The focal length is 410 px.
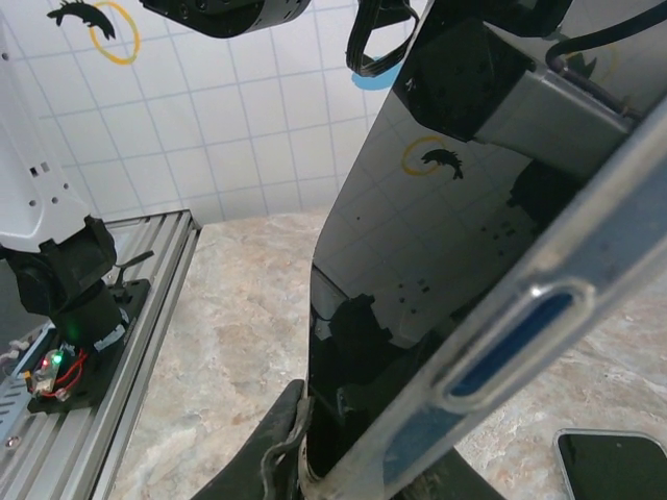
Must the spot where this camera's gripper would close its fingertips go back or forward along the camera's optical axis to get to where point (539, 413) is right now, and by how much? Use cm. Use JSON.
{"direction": "forward", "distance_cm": 24.0}

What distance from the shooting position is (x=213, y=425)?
36.0 cm

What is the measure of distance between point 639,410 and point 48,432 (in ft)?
1.692

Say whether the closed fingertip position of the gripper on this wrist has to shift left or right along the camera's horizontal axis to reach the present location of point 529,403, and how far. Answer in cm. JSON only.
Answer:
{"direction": "right", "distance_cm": 16.1}

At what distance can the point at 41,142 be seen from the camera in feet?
1.144

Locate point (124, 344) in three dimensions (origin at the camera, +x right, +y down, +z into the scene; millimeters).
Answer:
(-239, 105, 455)

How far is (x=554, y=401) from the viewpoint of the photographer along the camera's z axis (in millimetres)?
342

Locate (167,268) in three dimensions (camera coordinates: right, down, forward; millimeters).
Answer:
(-246, 25, 588)

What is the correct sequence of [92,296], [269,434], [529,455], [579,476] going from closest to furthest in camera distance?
[269,434]
[579,476]
[529,455]
[92,296]

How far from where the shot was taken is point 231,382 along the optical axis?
1.308ft

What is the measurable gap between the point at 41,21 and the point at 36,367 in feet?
1.541

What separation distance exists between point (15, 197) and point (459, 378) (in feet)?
1.323

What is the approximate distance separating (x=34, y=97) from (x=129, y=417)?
1.714 ft

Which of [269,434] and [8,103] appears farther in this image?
[8,103]

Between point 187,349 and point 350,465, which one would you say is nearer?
point 350,465

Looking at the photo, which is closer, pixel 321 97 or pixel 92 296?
pixel 92 296

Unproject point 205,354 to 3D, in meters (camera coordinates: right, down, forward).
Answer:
(-0.141, 0.111, 0.434)

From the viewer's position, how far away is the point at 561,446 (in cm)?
29.7

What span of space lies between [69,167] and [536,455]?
2.486 feet

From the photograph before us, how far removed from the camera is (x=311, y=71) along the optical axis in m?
0.636

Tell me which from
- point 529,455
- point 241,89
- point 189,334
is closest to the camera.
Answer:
point 529,455

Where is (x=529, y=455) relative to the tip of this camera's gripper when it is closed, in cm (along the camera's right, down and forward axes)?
(14.4, 12.1, 21.2)

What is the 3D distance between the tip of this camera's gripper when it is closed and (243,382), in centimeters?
33.0

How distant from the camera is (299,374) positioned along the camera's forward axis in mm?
399

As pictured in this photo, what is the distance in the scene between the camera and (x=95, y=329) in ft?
1.420

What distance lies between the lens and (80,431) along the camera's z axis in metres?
0.371

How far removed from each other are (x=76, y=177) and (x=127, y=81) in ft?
0.634
